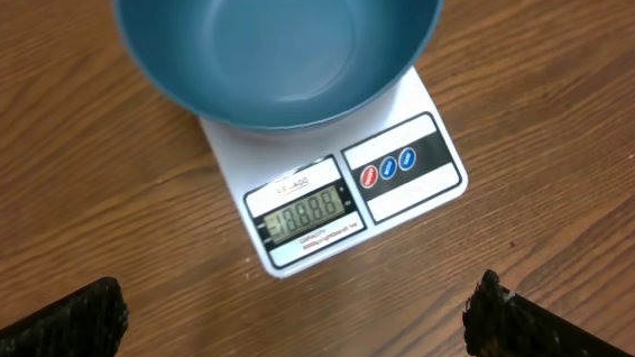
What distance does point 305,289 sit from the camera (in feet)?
0.841

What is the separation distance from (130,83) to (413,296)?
26.5cm

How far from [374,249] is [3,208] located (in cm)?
27.7

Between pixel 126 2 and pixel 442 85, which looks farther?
pixel 442 85

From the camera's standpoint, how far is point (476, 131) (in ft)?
0.896

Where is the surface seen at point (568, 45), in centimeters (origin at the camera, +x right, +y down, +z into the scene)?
(19.3, -10.2, 28.3)

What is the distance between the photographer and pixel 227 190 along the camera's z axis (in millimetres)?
266

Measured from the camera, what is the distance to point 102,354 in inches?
3.38

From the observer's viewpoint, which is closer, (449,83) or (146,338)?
(146,338)

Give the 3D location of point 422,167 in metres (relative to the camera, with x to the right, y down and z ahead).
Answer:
(0.071, -0.007, 0.251)

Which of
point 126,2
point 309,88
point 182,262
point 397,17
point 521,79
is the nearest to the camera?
point 126,2

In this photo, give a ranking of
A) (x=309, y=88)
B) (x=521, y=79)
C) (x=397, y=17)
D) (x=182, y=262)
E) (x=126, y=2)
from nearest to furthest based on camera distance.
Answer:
(x=126, y=2)
(x=397, y=17)
(x=309, y=88)
(x=182, y=262)
(x=521, y=79)

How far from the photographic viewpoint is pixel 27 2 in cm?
28.8

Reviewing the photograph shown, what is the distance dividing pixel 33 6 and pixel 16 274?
216 mm

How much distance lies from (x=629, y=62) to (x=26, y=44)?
0.474 metres

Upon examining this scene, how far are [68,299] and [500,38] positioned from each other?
315mm

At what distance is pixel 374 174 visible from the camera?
0.818 ft

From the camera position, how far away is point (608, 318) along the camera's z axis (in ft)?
0.839

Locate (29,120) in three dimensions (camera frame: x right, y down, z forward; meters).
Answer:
(-0.225, -0.045, 0.273)

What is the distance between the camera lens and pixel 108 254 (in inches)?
10.17

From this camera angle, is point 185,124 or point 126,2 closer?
point 126,2

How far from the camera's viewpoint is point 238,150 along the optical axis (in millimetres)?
247

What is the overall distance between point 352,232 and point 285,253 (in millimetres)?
47
